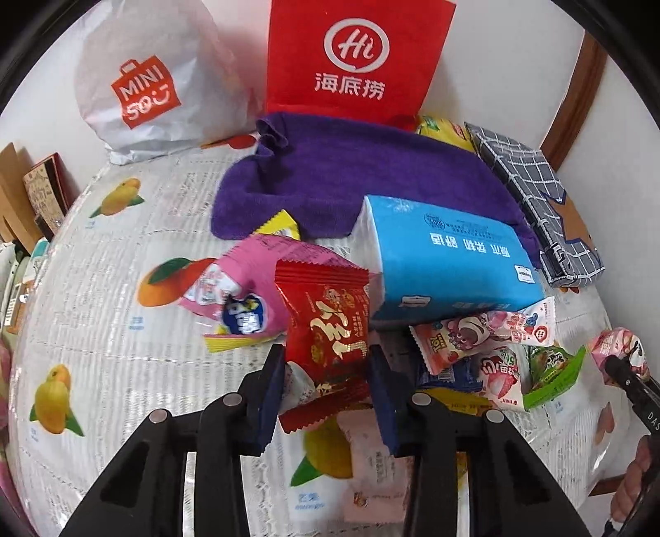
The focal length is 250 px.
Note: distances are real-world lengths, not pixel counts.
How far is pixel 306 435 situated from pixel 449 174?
14.48 inches

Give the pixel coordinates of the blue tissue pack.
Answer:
(445, 256)

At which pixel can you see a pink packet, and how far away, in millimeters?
[243, 281], 124 millimeters

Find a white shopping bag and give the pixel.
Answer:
(152, 82)

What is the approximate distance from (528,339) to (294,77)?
381 millimetres

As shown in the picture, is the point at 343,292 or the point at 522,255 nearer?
the point at 343,292

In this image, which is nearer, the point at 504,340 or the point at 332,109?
the point at 504,340

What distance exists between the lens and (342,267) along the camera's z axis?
0.118m

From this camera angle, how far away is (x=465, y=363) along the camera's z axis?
5.87 inches

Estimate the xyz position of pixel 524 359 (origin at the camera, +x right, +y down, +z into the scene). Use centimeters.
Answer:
(19.0, 6.9, 18.0)

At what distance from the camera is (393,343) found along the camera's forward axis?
0.174 m

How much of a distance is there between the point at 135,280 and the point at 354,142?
1.039 feet

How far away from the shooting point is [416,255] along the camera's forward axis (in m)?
0.144

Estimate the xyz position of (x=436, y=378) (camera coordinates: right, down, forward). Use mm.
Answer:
(68, 56, 139)

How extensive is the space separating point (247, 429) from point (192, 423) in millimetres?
20

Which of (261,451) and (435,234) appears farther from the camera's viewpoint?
(435,234)

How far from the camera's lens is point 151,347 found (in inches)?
5.77

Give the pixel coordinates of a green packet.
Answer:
[552,367]

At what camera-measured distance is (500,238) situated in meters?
0.168

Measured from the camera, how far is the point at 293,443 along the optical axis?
130mm

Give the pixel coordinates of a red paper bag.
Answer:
(354, 58)

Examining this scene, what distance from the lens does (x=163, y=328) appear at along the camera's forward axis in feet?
0.511

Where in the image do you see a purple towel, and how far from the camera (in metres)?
(350, 173), 0.276 metres
